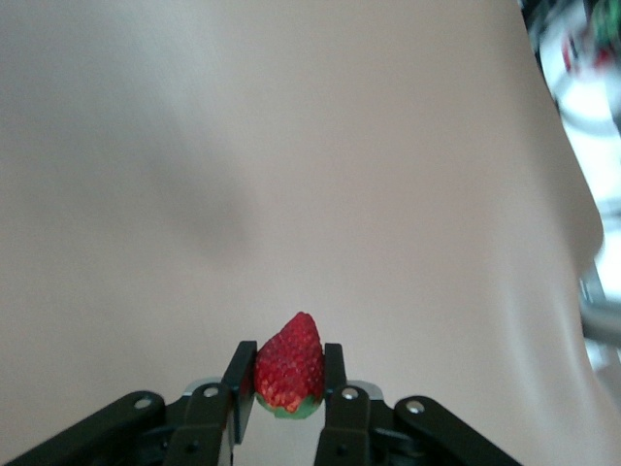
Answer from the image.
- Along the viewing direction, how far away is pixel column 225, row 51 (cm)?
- 27.0 centimetres.
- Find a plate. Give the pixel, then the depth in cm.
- I'd need a view that shows the plate, and this one doesn't.
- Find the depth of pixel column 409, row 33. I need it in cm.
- 30.0 centimetres.
